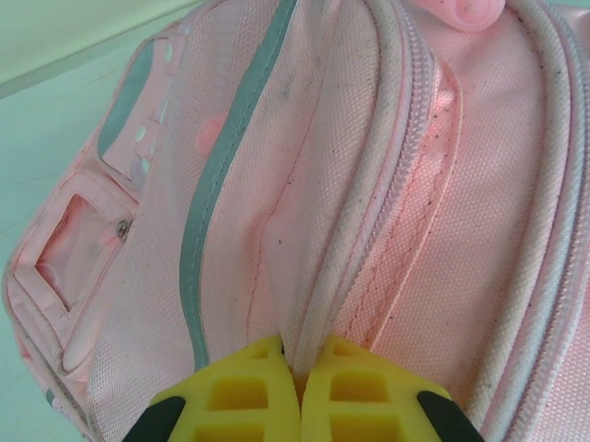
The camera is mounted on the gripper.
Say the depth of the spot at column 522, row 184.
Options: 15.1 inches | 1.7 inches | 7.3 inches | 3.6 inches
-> 3.6 inches
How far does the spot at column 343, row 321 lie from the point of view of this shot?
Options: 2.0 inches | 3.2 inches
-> 3.2 inches
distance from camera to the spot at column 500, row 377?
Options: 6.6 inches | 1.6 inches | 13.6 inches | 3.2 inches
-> 3.2 inches
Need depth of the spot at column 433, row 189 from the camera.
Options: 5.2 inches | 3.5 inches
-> 3.5 inches
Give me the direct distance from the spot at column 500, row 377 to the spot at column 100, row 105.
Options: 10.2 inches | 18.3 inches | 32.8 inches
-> 18.3 inches
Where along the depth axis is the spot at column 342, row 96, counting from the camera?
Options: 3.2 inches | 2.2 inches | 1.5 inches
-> 3.2 inches
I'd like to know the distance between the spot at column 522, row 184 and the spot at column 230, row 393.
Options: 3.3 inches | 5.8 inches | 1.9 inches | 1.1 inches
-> 3.3 inches
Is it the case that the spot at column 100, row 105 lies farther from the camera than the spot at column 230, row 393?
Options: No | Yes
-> Yes
